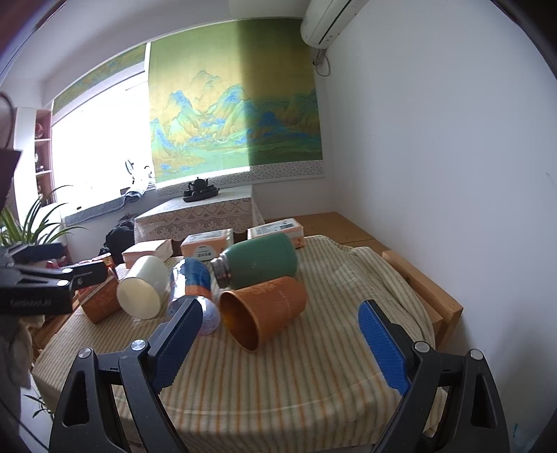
Query: How far off is the spot at 337,161 from whoever took this picture (centimetres)? Answer in a sentence.
Result: From where the picture was taken, the spot at 337,161 is about 162.6 cm away.
Query: What is the depth value of the spot at 181,97 (centimetres)? Answer in a sentence.
Result: The spot at 181,97 sits 135.9 cm from the camera.
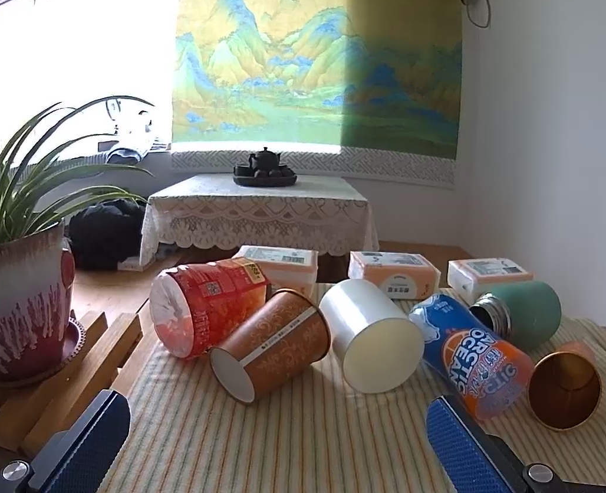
Query: How far off is the spot at 572,393 from whoever took this picture (centimetres)? Answer in a sentence.
Result: From where the picture was taken, the spot at 572,393 is about 27.3 cm away.
Query: What is the depth value of the spot at 254,436 (centimetres)? Answer in a sentence.
Result: The spot at 254,436 sits 23.2 cm from the camera.
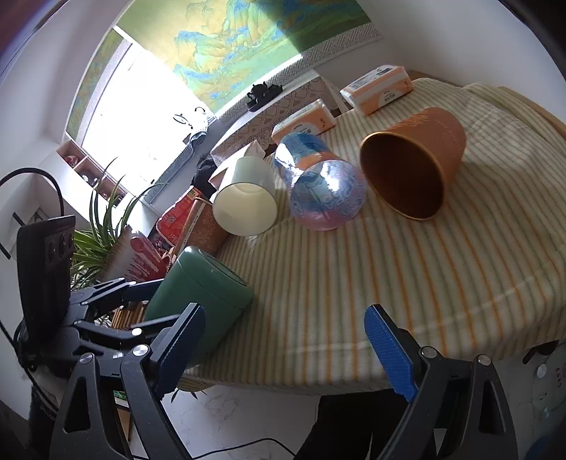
Query: How far off is the spot at 303,142 from whoever took this picture (centimetres)? Answer in a sentence.
Result: From where the picture was taken, the spot at 303,142 is about 20.0 cm away.
Query: What is the depth value of the spot at 229,333 (centimetres)? Answer in a sentence.
Result: The spot at 229,333 sits 19.7 cm from the camera.
